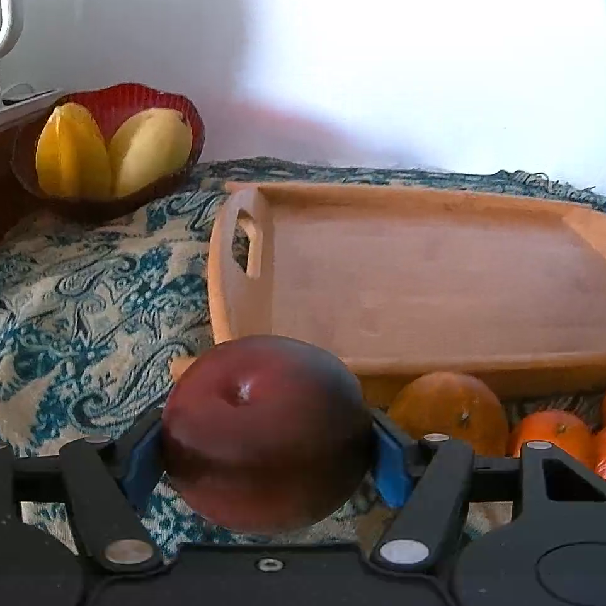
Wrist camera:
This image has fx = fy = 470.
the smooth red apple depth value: 11.2 cm
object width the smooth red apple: 5.7 cm
